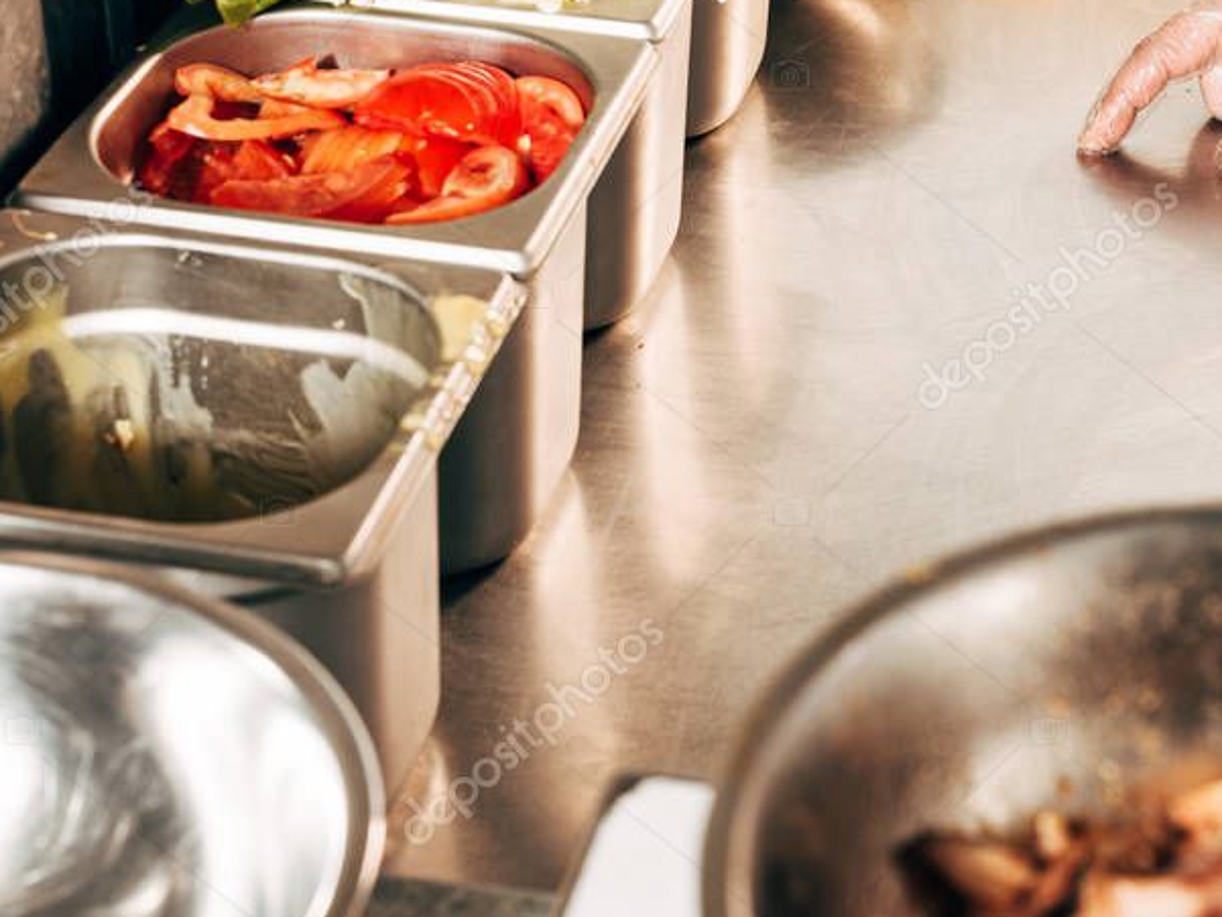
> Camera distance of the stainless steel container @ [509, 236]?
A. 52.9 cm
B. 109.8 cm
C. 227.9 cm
B
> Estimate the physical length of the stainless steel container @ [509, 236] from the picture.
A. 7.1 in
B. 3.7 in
A
